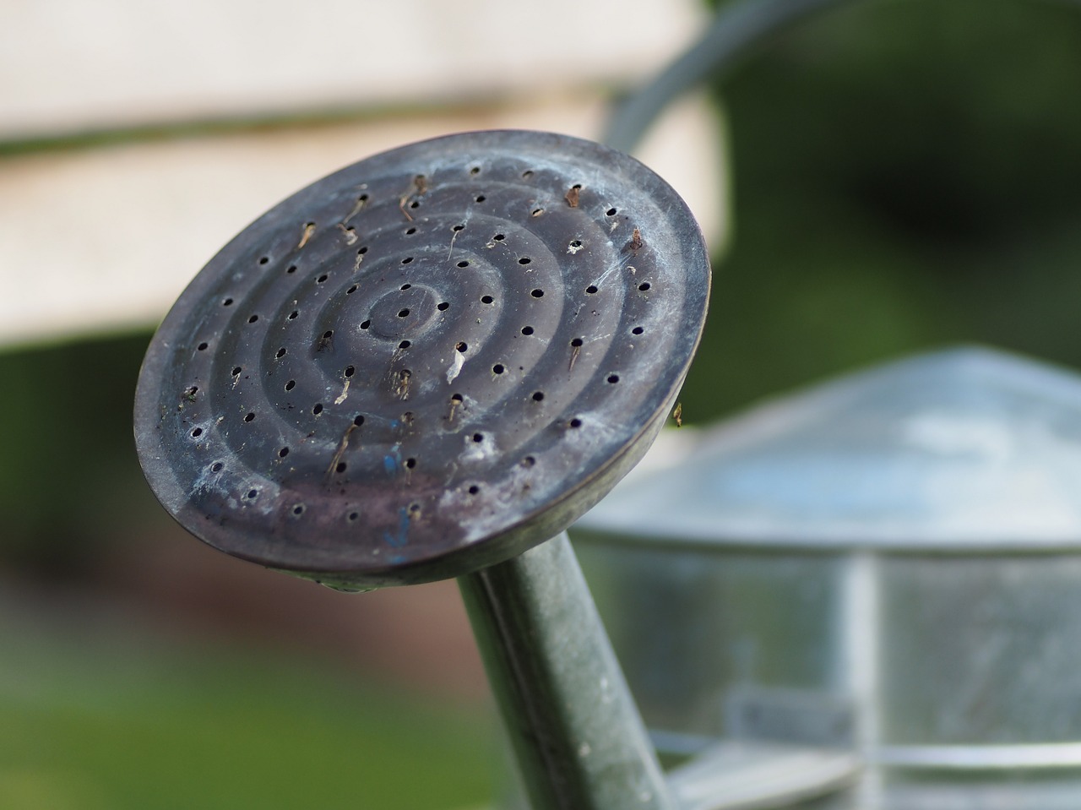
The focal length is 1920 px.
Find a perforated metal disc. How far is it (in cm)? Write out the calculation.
Location: (425, 357)
Endpoints: (153, 482), (698, 231)
Apparent size = √((698 - 153)² + (482 - 231)²) = 600 px
Real size ≈ 9.8 cm
Distance from the camera = focal length · real size / apparent size = 1920 · 9.8 / 600 = 31.4 cm
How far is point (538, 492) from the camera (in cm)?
29.4
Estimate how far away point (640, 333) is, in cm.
30.6
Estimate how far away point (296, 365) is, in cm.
31.9
